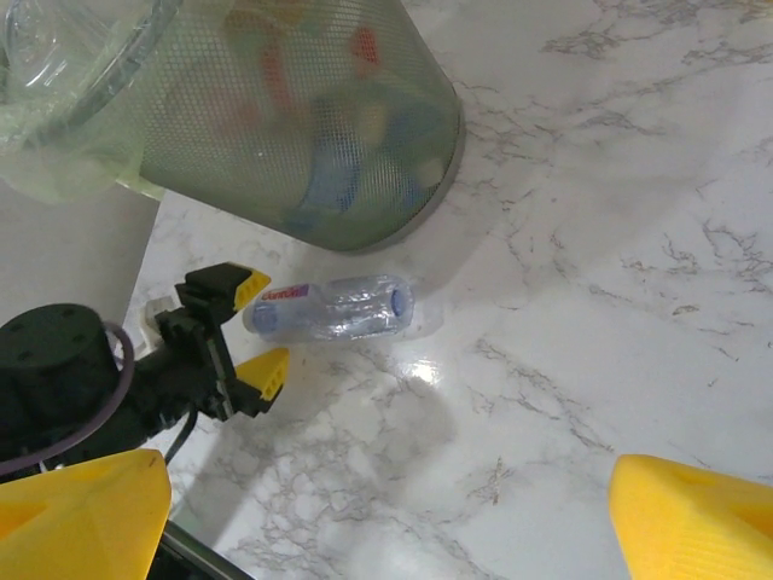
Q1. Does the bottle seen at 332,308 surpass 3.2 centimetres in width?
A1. Yes

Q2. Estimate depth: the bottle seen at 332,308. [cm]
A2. 42 centimetres

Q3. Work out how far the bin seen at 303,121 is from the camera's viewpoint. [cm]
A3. 29 centimetres

